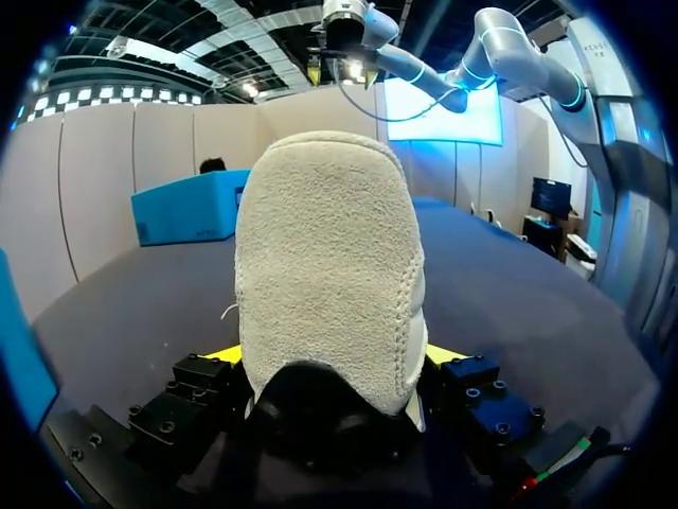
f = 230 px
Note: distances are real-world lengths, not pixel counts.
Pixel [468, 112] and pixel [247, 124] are 2407 mm apart.
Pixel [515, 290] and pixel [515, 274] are 52 mm apart.
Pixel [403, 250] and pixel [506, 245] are 408 mm apart.
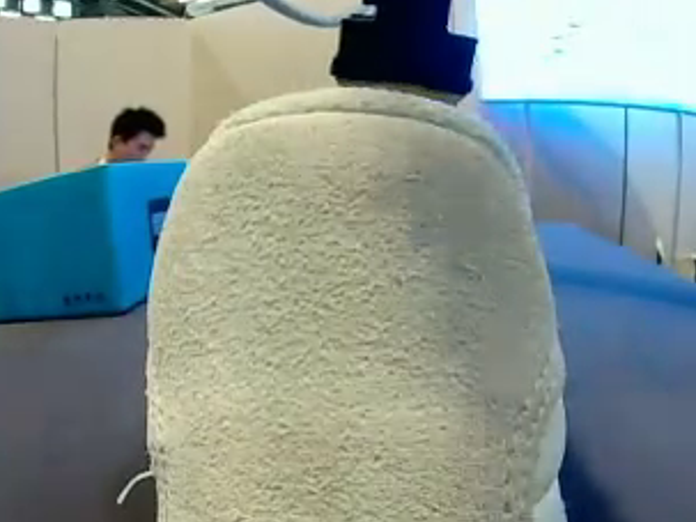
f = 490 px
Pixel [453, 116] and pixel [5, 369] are 377 mm apart.
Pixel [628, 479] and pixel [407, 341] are 162 mm apart.
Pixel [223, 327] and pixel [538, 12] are 2158 mm apart.
